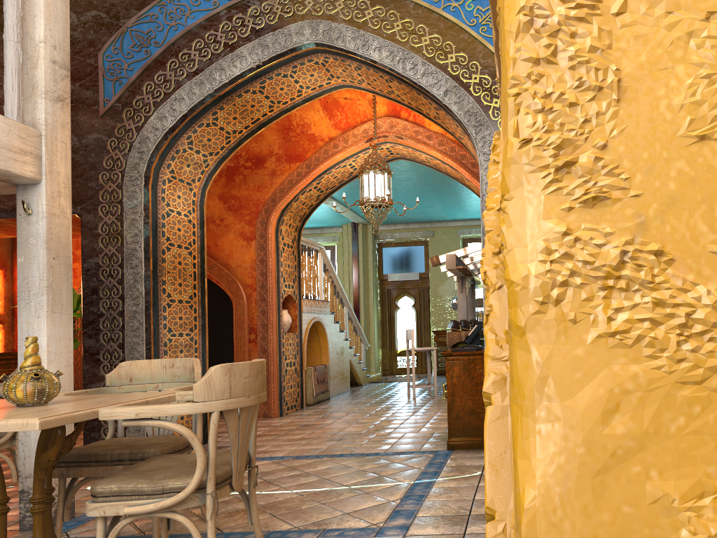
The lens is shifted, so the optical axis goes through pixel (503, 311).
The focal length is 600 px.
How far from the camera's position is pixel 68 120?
14.8ft

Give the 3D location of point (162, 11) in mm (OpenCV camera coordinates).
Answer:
(-3746, -3260, 6480)

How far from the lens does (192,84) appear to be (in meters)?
6.37

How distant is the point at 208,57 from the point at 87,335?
10.7 ft

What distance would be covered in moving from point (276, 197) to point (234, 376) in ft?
24.8

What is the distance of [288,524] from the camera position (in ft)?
13.4

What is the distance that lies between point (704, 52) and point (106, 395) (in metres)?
3.76

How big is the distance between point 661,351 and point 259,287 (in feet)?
32.9

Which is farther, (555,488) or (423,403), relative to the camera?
(423,403)

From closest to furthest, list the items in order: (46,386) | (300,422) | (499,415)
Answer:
(499,415)
(46,386)
(300,422)

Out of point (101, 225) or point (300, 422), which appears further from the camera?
point (300, 422)

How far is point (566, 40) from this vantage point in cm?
45

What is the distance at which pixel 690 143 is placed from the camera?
45cm

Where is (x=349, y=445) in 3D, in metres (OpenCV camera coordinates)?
(-1.74, 1.54, 6.88)

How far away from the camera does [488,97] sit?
20.7 ft

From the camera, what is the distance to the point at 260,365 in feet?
9.82

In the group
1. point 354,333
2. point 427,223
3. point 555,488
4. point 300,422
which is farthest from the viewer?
point 427,223

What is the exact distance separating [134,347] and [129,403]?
13.0 ft

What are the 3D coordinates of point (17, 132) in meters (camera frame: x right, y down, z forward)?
(-3.34, -1.22, 4.08)

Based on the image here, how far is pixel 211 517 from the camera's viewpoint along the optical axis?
2.71m

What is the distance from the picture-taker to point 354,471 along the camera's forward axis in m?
5.57

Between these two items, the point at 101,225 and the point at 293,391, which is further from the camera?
the point at 293,391

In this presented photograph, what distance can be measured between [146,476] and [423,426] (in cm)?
529
